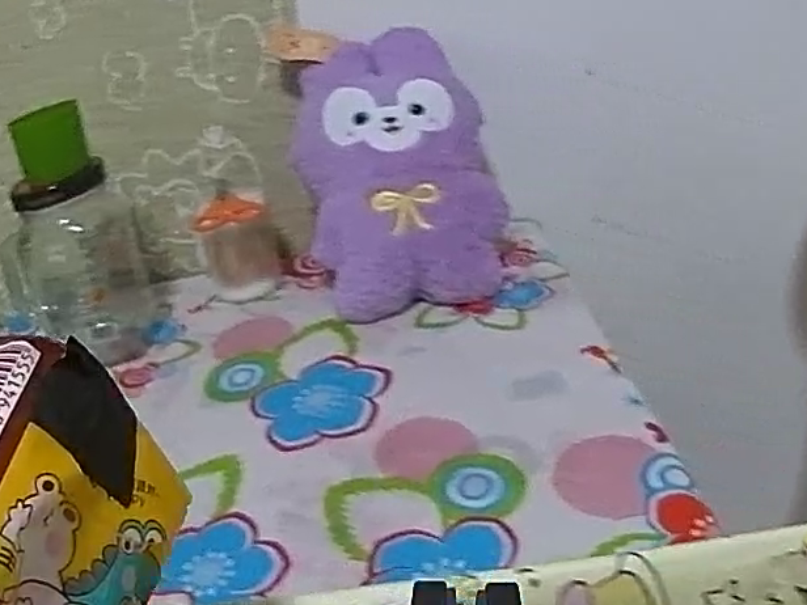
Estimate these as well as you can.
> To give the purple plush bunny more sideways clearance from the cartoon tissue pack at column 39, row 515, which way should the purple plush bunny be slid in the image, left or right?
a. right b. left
a. right
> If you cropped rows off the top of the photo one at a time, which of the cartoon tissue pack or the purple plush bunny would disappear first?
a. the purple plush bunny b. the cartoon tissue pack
a. the purple plush bunny
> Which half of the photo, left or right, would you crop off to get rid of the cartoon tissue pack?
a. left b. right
a. left
